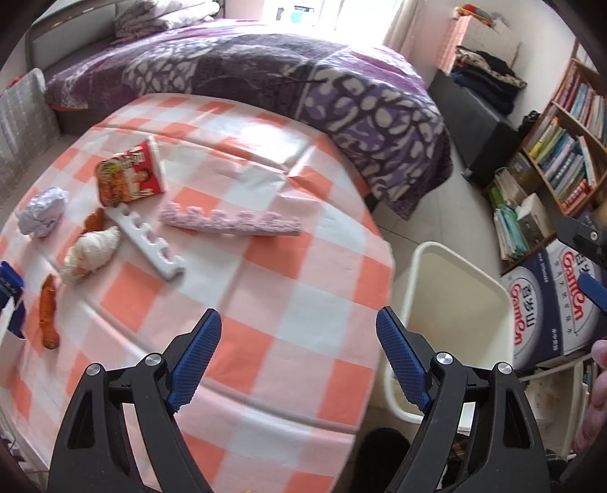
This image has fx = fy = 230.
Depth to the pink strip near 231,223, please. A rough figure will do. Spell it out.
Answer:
twenty-two centimetres
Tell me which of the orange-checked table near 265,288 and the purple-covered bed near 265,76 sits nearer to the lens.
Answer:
the orange-checked table
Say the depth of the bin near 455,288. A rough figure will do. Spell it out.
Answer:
thirty centimetres
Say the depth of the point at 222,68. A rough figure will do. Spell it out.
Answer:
thirty-six centimetres
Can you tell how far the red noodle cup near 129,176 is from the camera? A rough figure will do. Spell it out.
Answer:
twenty centimetres
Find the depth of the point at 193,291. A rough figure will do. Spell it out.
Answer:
nineteen centimetres
